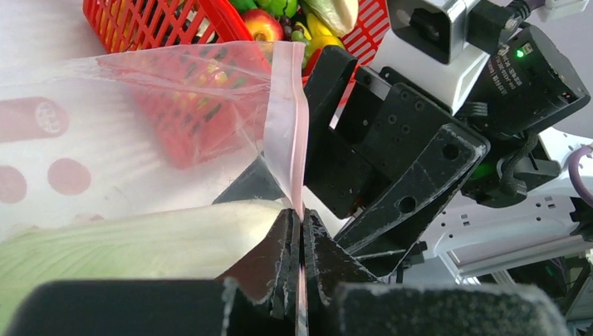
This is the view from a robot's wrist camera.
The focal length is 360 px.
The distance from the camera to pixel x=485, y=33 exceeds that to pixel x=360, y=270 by 0.082 m.
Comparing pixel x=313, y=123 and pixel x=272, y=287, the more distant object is pixel x=313, y=123.
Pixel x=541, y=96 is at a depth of 0.218 m.
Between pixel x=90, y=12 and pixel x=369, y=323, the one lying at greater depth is pixel x=90, y=12.
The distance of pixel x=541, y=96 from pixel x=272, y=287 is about 0.225 m.
